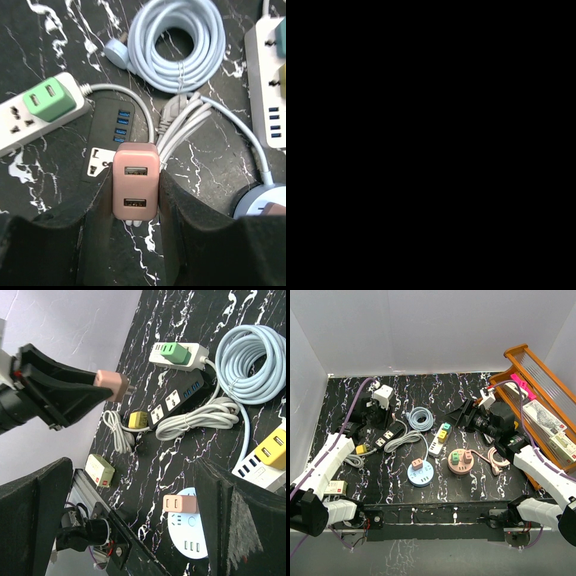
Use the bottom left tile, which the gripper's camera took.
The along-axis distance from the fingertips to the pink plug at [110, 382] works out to 19.3 centimeters.
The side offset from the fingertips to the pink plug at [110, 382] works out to 3.9 centimeters to the left.
